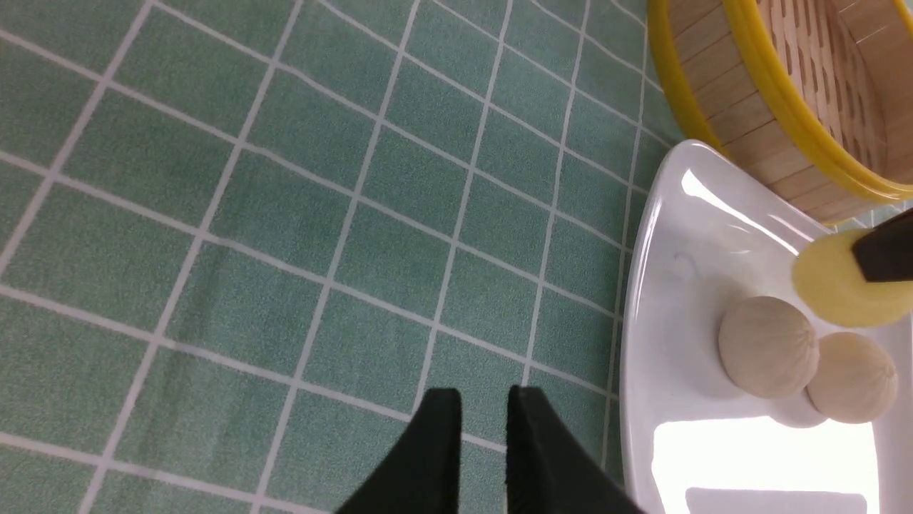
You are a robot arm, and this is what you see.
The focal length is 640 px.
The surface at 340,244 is 0.0 centimeters above the table.
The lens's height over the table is 22.8 centimeters.
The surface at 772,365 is 3.3 centimeters above the table.
